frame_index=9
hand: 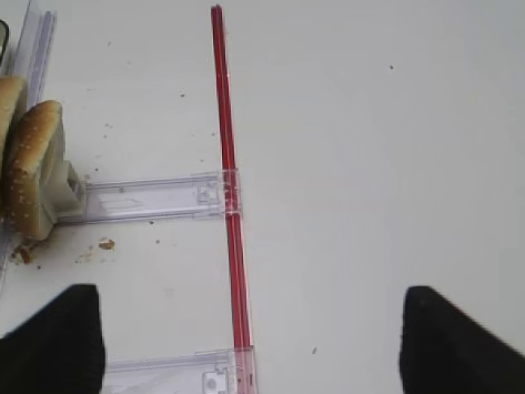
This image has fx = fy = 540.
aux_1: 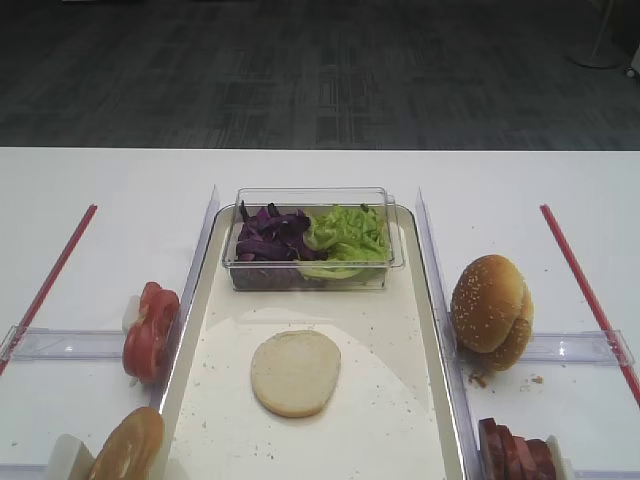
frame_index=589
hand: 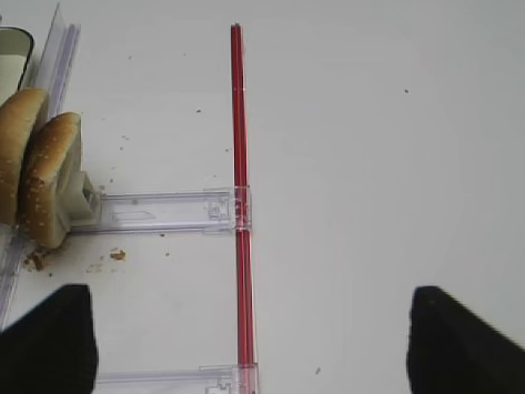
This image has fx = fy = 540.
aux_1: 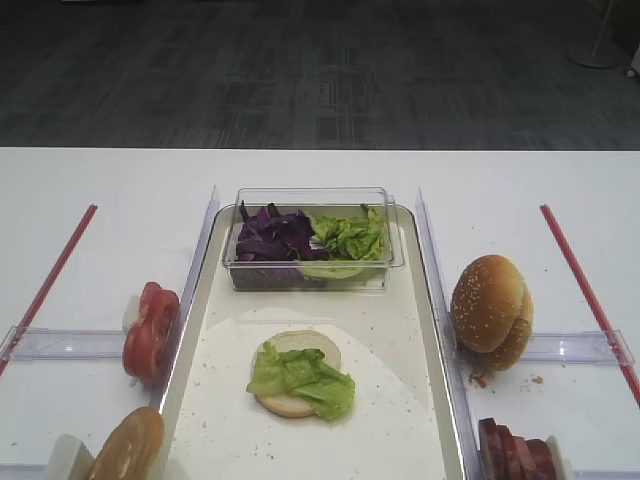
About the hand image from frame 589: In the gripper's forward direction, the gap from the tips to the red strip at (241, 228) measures 263mm.
